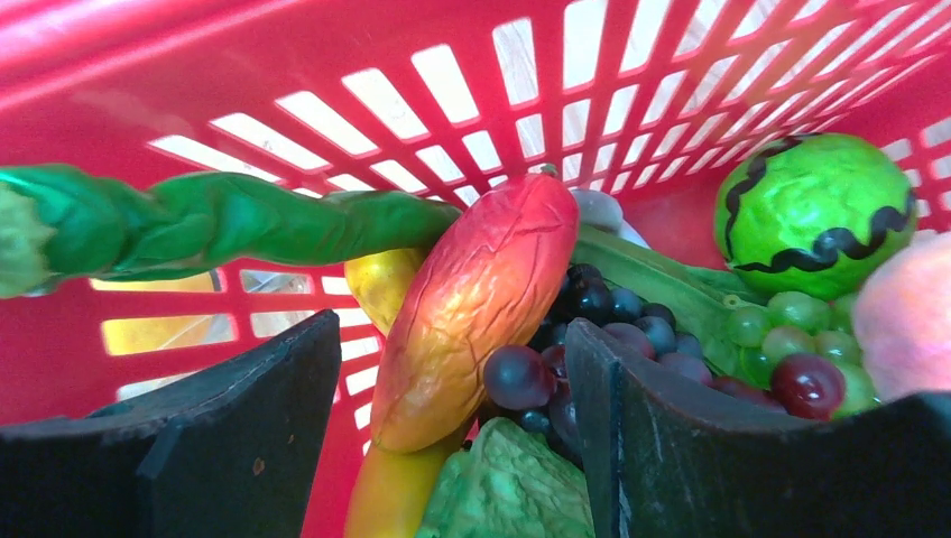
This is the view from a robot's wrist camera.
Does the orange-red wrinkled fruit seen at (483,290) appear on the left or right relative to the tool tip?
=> Should be right.
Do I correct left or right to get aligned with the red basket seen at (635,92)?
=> Pretty sure it's right.
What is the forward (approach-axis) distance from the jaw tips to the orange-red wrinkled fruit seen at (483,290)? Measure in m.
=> 0.010 m ahead.
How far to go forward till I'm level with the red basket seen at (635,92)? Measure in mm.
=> 48 mm in the pointing direction.
